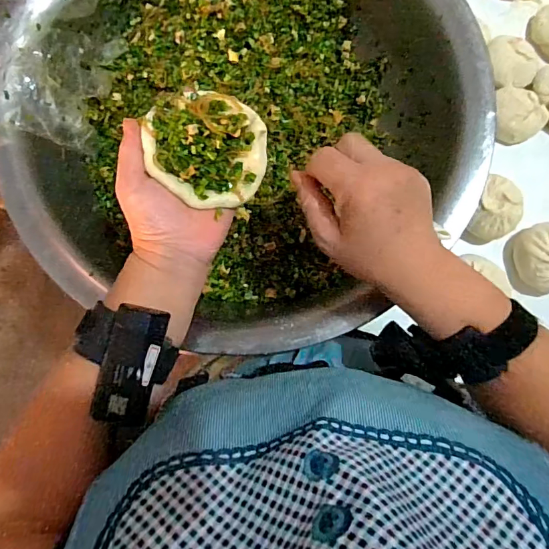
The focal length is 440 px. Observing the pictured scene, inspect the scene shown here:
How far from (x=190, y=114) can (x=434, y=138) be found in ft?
0.892

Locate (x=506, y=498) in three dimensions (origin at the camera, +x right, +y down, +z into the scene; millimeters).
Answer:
(111, 103, 235)

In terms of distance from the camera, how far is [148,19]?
0.470 metres

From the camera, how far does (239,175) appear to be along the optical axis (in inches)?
13.63

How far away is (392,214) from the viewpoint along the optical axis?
0.938ft

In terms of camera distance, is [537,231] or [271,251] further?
[537,231]

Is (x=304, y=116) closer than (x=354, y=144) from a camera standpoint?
No

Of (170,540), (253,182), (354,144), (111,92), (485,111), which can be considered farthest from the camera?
(111,92)

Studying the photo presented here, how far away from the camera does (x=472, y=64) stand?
0.400 metres

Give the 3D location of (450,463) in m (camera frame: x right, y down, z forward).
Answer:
(0.090, 0.093, 0.247)

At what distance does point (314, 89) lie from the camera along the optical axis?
0.469 metres

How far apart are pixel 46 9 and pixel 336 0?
0.318 m

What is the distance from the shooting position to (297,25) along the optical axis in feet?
1.597

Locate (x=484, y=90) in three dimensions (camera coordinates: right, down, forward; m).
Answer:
(0.199, -0.176, 0.395)

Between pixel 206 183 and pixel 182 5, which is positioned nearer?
pixel 206 183

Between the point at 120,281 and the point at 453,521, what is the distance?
249mm

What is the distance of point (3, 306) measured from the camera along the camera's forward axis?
129.0 centimetres

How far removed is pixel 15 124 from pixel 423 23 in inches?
16.60

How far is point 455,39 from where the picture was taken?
1.335 feet

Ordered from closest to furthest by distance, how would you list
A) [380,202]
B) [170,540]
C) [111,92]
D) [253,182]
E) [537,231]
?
[170,540]
[380,202]
[253,182]
[111,92]
[537,231]

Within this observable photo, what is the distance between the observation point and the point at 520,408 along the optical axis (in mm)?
299

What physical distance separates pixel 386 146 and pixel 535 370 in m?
0.311

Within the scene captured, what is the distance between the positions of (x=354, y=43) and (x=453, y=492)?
0.474 m
